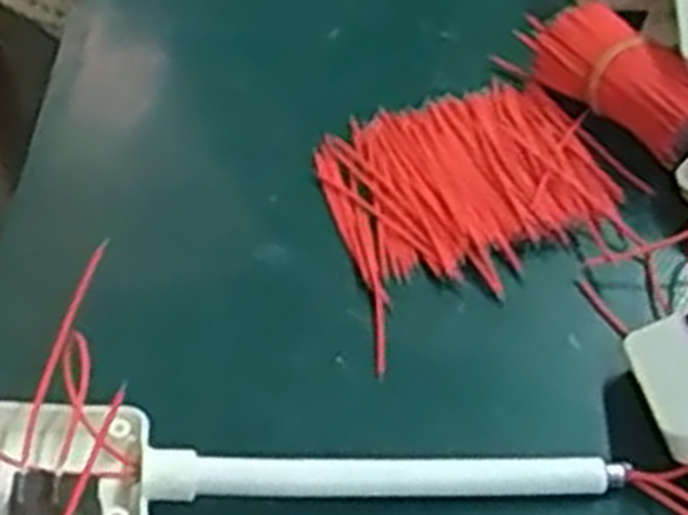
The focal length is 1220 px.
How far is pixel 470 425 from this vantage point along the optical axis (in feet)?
0.967

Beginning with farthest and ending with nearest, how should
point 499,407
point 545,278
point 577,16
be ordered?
point 577,16, point 545,278, point 499,407

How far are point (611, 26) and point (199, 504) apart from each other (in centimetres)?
19.0

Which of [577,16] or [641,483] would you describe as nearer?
[641,483]

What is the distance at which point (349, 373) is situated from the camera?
0.999ft

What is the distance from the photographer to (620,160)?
359 millimetres

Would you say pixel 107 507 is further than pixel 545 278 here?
No

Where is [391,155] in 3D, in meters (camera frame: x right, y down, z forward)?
(0.014, -0.029, 0.352)

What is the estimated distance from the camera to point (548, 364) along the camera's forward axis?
0.311 m

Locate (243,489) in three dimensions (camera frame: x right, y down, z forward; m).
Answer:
(-0.023, 0.051, 0.273)

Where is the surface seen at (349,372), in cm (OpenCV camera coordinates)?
(0.1, 2.8, 30.5)

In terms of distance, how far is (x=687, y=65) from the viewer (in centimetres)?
34.5

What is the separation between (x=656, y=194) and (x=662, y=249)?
0.080ft

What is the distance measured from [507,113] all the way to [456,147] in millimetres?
20

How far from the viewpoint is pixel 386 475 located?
0.277m

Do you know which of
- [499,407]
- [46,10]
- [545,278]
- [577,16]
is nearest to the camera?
[499,407]

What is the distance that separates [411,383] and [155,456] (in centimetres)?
6.7

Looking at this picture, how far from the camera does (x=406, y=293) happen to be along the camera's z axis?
32.1 centimetres

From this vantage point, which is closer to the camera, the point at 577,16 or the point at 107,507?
the point at 107,507

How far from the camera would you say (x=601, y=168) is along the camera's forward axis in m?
0.357

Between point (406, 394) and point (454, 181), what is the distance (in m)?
0.073

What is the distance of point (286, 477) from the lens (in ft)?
0.897

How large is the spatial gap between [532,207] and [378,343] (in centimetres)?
6.3
